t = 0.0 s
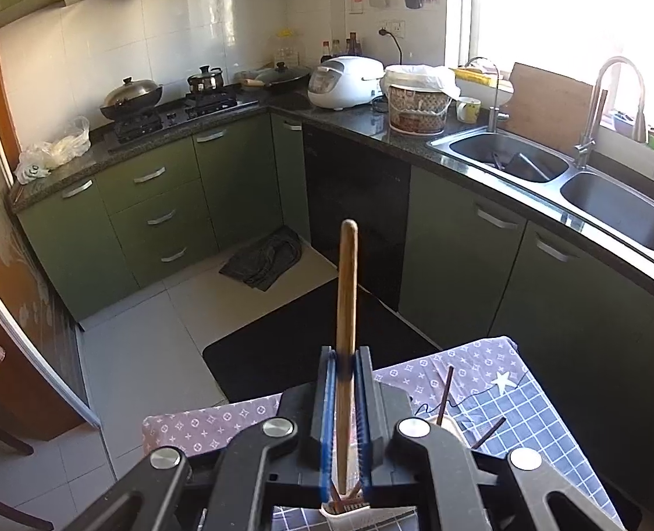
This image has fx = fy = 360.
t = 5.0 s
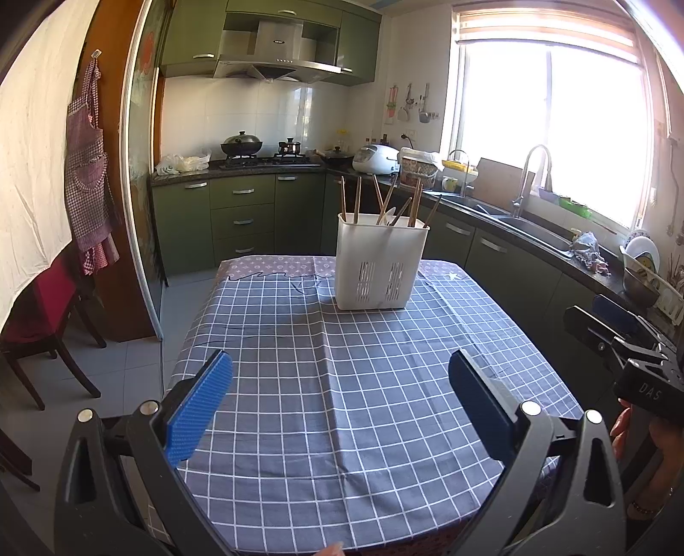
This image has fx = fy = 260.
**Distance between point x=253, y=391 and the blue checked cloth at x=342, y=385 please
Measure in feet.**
0.4

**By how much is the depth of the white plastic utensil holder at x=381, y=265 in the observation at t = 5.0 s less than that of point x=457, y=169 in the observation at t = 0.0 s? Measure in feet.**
1.6

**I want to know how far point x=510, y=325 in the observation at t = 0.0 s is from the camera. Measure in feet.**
3.1

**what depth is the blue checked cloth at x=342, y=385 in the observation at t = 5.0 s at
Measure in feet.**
1.0

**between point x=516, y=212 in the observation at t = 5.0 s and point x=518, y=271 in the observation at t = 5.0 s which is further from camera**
point x=516, y=212 in the observation at t = 5.0 s

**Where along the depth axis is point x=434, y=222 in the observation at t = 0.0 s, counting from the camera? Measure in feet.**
3.5

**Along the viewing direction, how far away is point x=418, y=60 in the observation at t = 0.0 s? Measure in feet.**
4.6

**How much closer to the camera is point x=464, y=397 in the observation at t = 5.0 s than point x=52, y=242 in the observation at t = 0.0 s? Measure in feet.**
3.8

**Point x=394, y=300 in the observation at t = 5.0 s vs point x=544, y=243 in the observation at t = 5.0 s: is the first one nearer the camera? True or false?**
True.

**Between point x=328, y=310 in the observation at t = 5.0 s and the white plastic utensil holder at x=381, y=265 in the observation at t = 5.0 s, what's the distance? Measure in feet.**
0.4

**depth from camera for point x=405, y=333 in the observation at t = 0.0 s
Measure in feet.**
4.7

